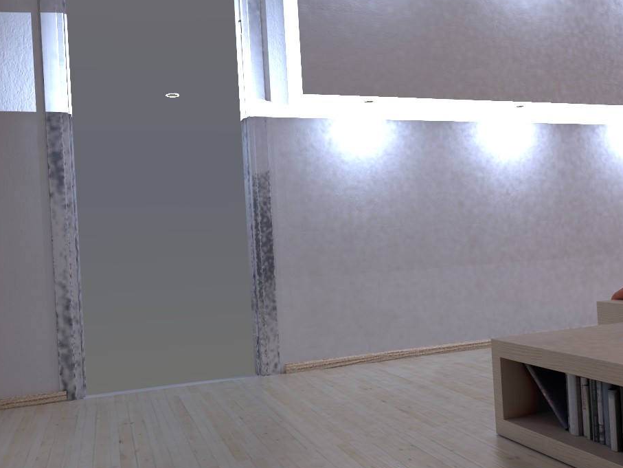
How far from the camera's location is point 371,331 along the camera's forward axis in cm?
326

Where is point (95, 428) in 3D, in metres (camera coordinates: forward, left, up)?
(2.28, 0.81, -0.73)

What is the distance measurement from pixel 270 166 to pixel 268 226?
1.01 ft

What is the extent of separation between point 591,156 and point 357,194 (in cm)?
162

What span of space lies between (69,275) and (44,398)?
55cm

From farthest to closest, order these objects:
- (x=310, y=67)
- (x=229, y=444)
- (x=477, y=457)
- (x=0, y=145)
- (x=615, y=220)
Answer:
(x=615, y=220)
(x=310, y=67)
(x=0, y=145)
(x=229, y=444)
(x=477, y=457)

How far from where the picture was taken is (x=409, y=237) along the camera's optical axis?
3357 millimetres

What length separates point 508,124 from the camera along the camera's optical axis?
11.8 ft

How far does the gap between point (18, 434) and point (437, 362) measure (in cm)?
195

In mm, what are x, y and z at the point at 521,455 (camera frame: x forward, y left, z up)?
(1713, -599, -632)

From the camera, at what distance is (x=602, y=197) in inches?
150

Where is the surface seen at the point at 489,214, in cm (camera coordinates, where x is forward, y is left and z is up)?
(354, -104, 12)

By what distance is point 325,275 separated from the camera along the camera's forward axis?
10.5 feet

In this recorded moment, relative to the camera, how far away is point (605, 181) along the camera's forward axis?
12.6 feet

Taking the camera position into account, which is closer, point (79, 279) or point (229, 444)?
point (229, 444)

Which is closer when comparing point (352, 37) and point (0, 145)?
point (0, 145)

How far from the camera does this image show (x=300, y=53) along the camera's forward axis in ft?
9.71

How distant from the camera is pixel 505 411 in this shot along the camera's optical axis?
6.19 ft

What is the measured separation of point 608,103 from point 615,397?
2541 mm

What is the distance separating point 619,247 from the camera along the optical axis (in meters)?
3.84

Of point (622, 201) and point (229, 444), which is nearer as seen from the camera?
point (229, 444)

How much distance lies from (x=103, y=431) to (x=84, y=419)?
229mm

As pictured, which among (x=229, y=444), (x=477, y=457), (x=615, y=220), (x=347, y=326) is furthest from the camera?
(x=615, y=220)
